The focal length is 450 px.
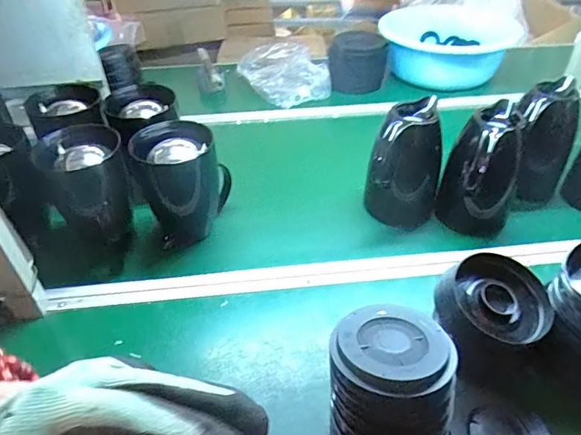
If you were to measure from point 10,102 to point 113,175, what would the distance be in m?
0.527

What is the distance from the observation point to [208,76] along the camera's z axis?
1218 mm

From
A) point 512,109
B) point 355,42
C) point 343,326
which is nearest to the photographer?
point 343,326

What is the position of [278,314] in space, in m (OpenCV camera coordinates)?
(-0.018, 0.145, 0.669)

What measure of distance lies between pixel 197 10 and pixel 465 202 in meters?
1.328

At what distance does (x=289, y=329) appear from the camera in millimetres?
650

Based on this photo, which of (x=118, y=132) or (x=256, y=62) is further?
(x=256, y=62)

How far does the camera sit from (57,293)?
698mm

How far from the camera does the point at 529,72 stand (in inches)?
49.91

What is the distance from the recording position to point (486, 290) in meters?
0.560

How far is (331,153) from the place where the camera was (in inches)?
40.93

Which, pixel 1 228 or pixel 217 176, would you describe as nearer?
pixel 1 228

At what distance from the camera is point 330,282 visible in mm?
725

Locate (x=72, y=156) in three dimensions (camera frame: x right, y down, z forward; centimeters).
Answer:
(-34.4, -9.6, 70.8)

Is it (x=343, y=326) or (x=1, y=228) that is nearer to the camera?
(x=343, y=326)

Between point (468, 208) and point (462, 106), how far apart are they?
0.438m

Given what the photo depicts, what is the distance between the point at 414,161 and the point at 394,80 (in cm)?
58.3

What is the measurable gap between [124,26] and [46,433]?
164.9 cm

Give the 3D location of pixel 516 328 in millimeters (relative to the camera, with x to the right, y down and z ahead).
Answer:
(273, 135, 541)

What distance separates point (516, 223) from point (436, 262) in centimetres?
20.0

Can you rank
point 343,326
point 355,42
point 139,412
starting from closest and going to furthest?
point 139,412 < point 343,326 < point 355,42

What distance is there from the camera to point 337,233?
34.18 inches

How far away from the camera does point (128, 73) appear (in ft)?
3.739
